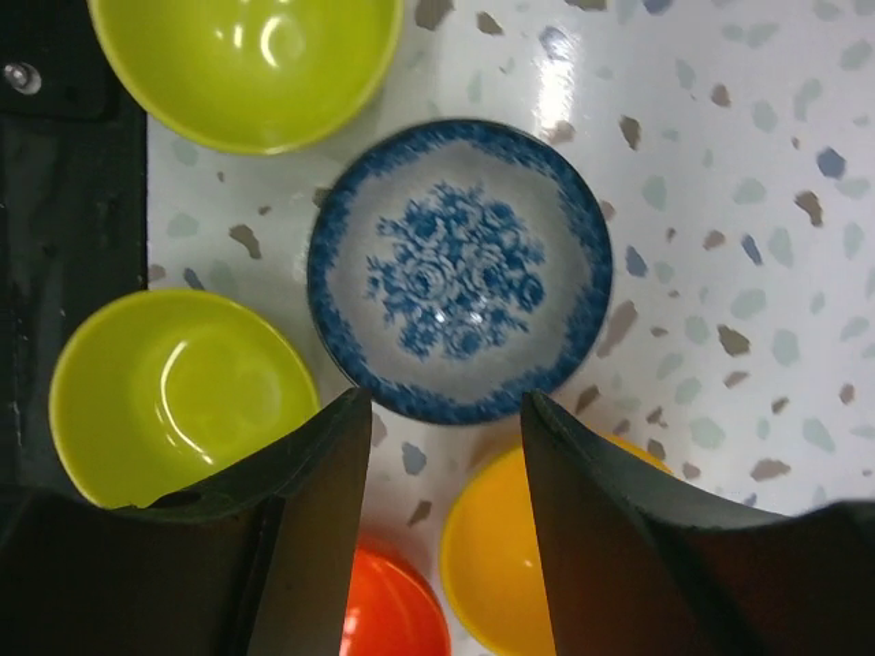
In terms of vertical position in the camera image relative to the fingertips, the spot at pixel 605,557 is further down.
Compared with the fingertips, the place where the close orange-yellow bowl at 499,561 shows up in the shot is lower.
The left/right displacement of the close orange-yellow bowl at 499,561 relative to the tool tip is 2.6 centimeters to the right.
